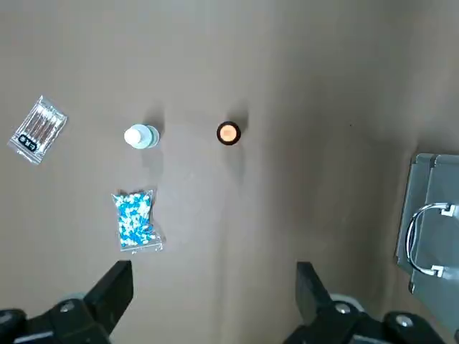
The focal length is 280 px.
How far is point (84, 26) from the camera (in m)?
0.566
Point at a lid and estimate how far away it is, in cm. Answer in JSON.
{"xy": [430, 236], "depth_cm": 45.1}
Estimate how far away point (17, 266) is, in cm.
63.2
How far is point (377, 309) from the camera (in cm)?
62.8
